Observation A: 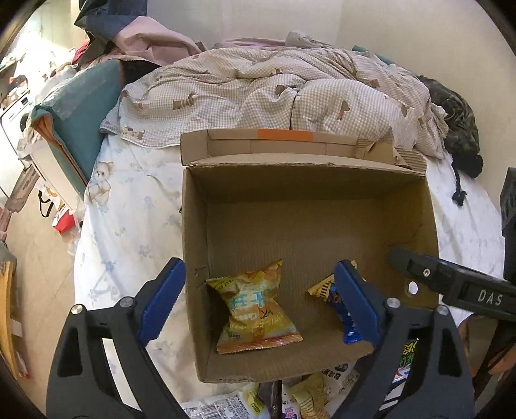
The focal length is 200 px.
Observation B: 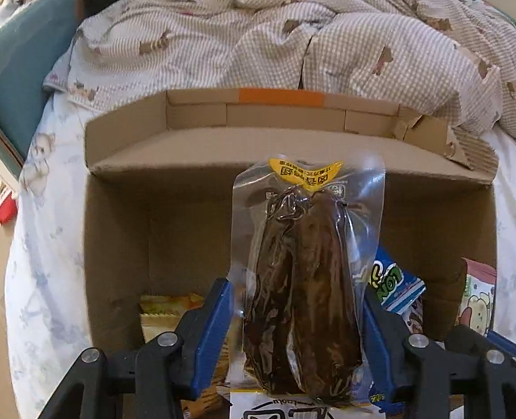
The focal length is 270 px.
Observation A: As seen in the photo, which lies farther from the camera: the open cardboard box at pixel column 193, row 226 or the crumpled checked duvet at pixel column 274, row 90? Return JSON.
{"estimate": "crumpled checked duvet"}
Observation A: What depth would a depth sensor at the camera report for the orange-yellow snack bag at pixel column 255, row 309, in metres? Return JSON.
{"estimate_m": 0.169}
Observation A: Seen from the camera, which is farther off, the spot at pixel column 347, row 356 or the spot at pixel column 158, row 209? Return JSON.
{"estimate": "spot at pixel column 158, row 209"}
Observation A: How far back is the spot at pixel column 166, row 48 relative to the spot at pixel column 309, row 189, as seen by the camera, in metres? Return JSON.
{"estimate_m": 0.363}
